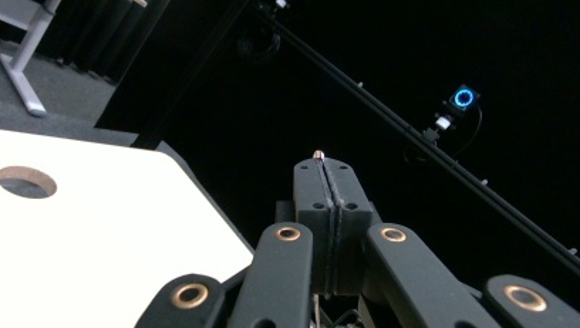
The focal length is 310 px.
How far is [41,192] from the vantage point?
32.0cm

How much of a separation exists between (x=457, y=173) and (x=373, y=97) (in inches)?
16.15

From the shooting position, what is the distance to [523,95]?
107.0cm

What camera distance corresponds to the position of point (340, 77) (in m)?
1.232

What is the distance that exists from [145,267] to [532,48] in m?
1.344

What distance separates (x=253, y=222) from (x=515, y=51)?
4.073 feet

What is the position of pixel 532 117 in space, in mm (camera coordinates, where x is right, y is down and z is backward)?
(847, -164, -1061)

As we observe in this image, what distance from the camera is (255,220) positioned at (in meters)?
1.455

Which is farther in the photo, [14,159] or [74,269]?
[14,159]

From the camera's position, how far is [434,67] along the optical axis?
3.875 feet

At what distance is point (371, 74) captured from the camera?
1.272 m

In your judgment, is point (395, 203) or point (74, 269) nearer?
point (74, 269)

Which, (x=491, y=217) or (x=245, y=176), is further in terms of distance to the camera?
(x=245, y=176)

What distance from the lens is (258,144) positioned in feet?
4.813

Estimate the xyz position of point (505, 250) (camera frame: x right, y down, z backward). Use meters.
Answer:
(0.749, 0.301, -1.057)

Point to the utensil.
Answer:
(317,155)

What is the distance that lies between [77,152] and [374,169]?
1.045 metres

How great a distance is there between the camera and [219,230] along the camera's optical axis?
0.477 meters
